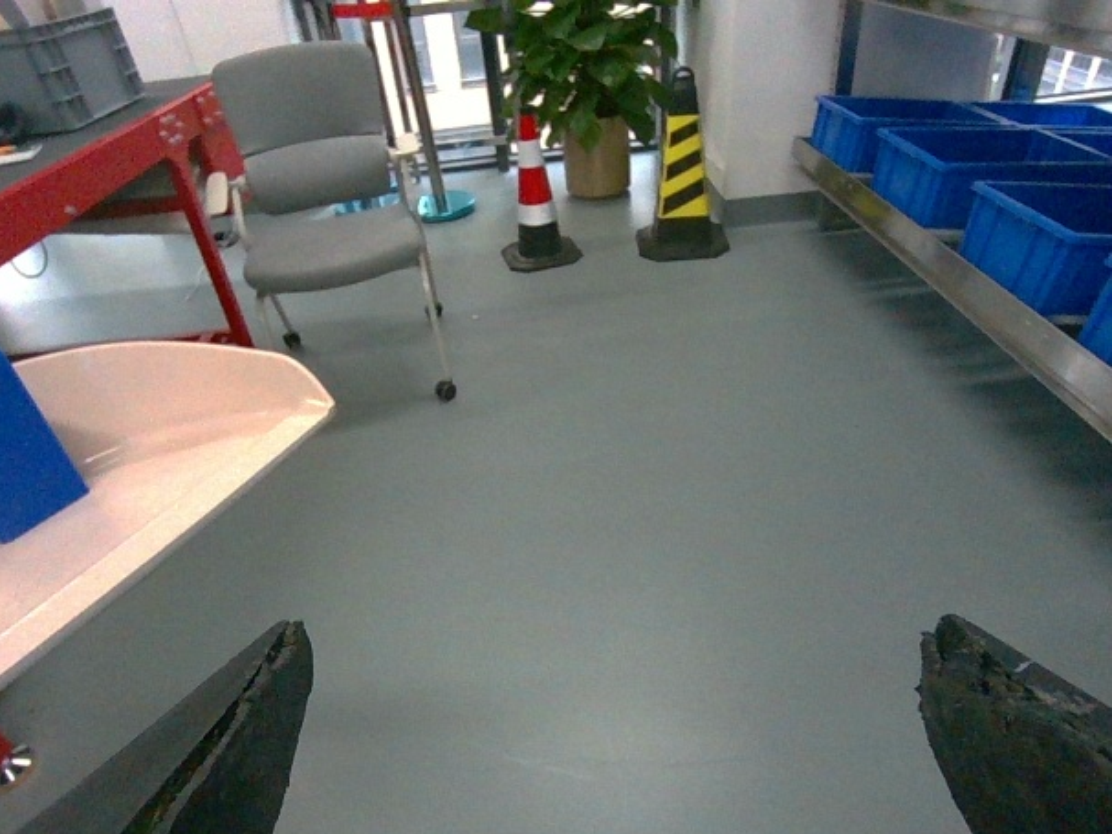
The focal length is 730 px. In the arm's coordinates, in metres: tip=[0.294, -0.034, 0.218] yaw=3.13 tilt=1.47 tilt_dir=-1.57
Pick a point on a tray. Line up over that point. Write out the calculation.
Tray: pixel (141, 442)
Spot straight below the gripper: below the image
Error right in the image ≈ -0.235 m
Error up in the image ≈ 0.242 m
Image right, in the arm's axes = (cos(yaw), sin(yaw)) = (cos(3.13), sin(3.13)) = (-1.000, 0.012)
Image up, in the arm's axes = (-sin(yaw), cos(yaw)) = (-0.012, -1.000)
Move = error right × image right + error up × image up = -0.235 × (-1.000, 0.012) + 0.242 × (-0.012, -1.000) = (0.232, -0.245) m
Target = tip + move = (0.294, -0.034) + (0.232, -0.245) = (0.526, -0.279) m
Length of the move = √(0.232² + (-0.245)²) = 0.337 m
Already lined up (within 0.02 m)? 0.337 ≥ 0.02, so no
